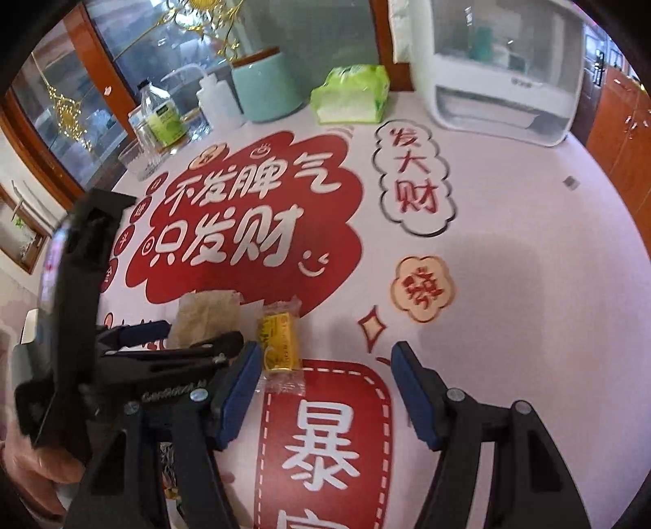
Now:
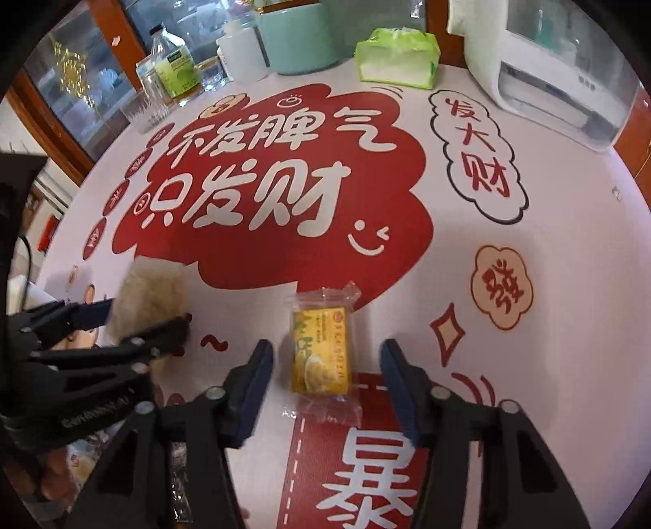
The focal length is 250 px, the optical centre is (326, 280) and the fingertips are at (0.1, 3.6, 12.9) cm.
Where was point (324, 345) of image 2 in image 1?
[275, 339]
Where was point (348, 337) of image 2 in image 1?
[294, 333]
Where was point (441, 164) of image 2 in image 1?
[376, 194]
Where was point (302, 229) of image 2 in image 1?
[267, 262]
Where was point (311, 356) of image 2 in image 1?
[268, 346]
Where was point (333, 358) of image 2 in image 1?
[281, 347]
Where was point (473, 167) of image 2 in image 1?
[404, 192]
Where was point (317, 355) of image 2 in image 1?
[271, 346]
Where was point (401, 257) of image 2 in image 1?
[336, 275]
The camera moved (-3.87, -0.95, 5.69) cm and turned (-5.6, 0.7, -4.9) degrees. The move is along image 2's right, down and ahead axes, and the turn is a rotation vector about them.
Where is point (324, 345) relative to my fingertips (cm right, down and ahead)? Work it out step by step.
In image 1: (275, 339)
Lens distortion: small
Corrected for the turn = (275, 339) rotated by (5.6, -0.7, 4.9) degrees = (269, 309)
Parallax in x = 269 - 324 = -55 px
Pixels from centre = 269 - 326 = -57 px
Depth = (focal length × move right - pixels from centre × move ahead) / parallax = (250 × (-3.87) - (-57) × 5.69) / (-55) = (-967.5 - (-324.33)) / (-55) = -643.17 / (-55) = 11.7 cm
Right of the camera ≈ -0.1 cm
Down from the camera ≈ 3.2 cm
From the fingertips = (right, down, depth) - fingertips = (-0.1, 3.2, 11.7) - (0.1, 3.6, 12.9) = (-0.2, -0.4, -1.2) cm
Would the fingertips close on that exact spot? yes
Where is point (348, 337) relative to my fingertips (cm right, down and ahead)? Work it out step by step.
In image 1: (294, 333)
Lens distortion: small
Corrected for the turn = (294, 333) rotated by (5.6, -0.7, 4.9) degrees = (288, 305)
Parallax in x = 288 - 348 = -60 px
Pixels from centre = 288 - 326 = -38 px
Depth = (focal length × move right - pixels from centre × move ahead) / parallax = (250 × (-3.87) - (-38) × 5.69) / (-60) = (-967.5 - (-216.22)) / (-60) = -751.28 / (-60) = 12.5 cm
Right of the camera = (x - centre x) × depth / focal length = (348 - 326) × 12.5 / 250 = 1.1 cm
Down from the camera = (y - centre y) × depth / focal length = (337 - 280) × 12.5 / 250 = 2.9 cm
From the fingertips = (right, down, depth) - fingertips = (1.1, 2.9, 12.5) - (0.1, 3.6, 12.9) = (1.0, -0.7, -0.4) cm
Would the fingertips close on that exact spot? yes
